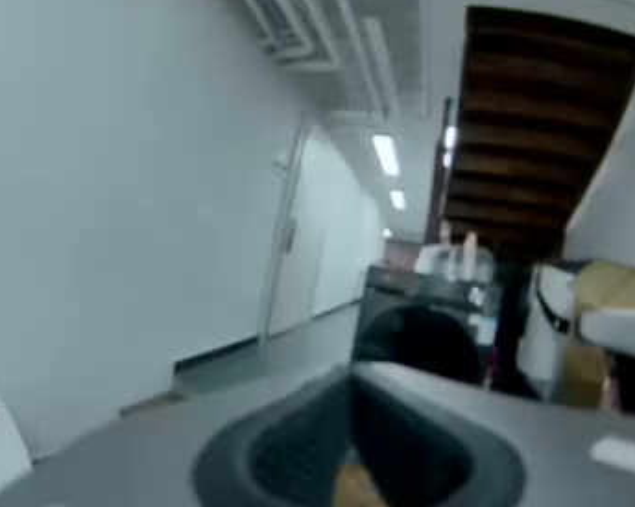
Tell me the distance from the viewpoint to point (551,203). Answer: 189.9 cm
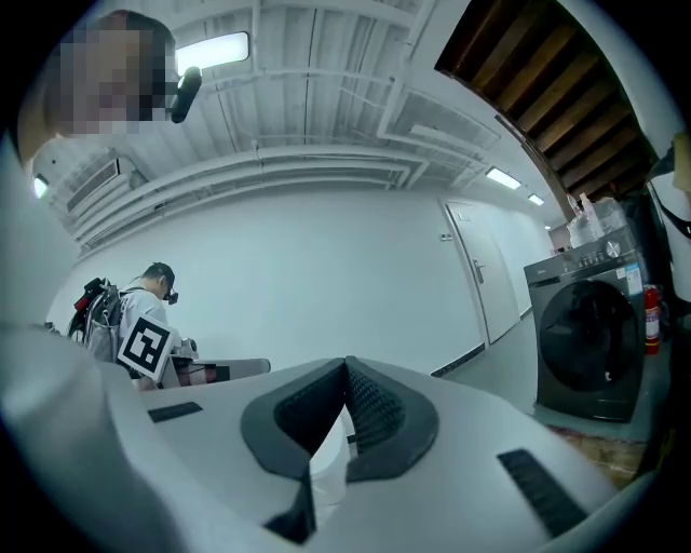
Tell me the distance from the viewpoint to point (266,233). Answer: 141.8 cm
